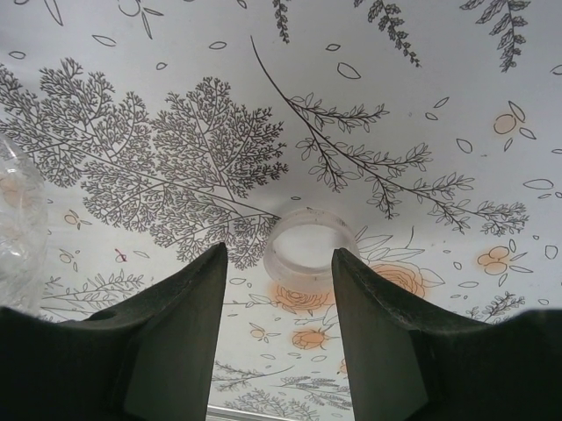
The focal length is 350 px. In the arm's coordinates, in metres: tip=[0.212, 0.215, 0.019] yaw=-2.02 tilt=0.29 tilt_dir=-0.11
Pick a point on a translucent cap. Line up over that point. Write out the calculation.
Translucent cap: at (309, 248)
Spot straight below the gripper: (280, 243)
Error right in the image ≈ 0.013 m
Error up in the image ≈ -0.002 m
Image right, in the arm's axes = (cos(yaw), sin(yaw)) = (cos(-2.02), sin(-2.02)) = (-0.434, -0.901)
Image up, in the arm's axes = (-sin(yaw), cos(yaw)) = (0.901, -0.434)
Move = error right · image right + error up · image up = 0.013 · (-0.434, -0.901) + (-0.002) · (0.901, -0.434) = (-0.007, -0.011) m
Target = tip + move = (0.212, 0.215) + (-0.007, -0.011) = (0.205, 0.204) m
Length of the move = √((-0.007)² + (-0.011)²) = 0.013 m
Lined up before moving (within 0.02 m)? 0.013 < 0.02, so yes
